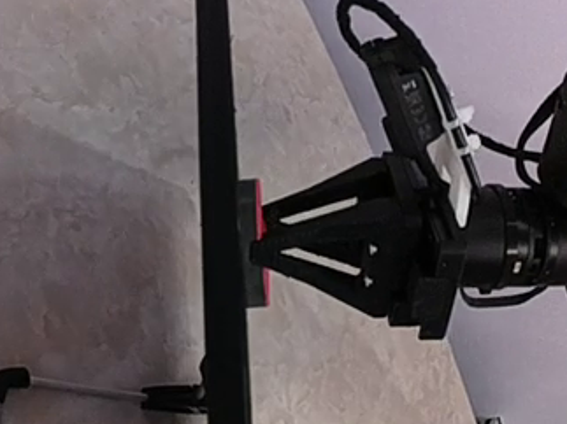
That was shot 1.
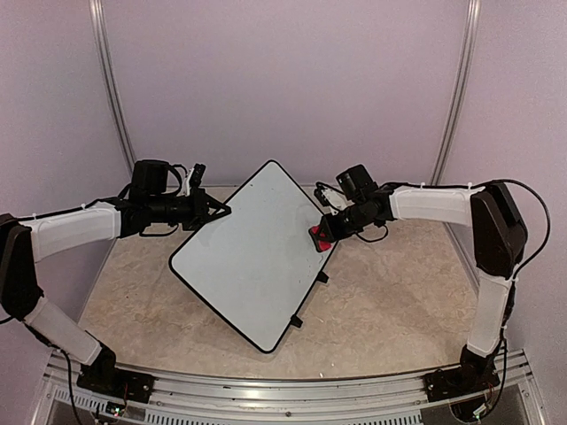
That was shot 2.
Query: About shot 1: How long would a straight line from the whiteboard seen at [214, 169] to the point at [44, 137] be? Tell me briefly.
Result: Around 300 millimetres.
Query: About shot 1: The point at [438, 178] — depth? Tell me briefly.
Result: The depth is 296 millimetres.
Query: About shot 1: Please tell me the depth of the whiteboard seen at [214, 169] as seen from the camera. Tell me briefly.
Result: The camera is 93 millimetres from the whiteboard seen at [214, 169].
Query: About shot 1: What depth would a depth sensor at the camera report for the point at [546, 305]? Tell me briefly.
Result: 765 millimetres or so.
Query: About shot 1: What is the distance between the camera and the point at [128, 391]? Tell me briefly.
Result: Roughly 336 millimetres.
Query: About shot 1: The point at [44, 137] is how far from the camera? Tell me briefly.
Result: It's about 358 millimetres away.
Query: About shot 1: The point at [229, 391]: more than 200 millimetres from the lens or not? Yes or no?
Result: no
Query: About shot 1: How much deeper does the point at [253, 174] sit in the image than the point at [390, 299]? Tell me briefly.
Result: The point at [253, 174] is 205 millimetres farther back.
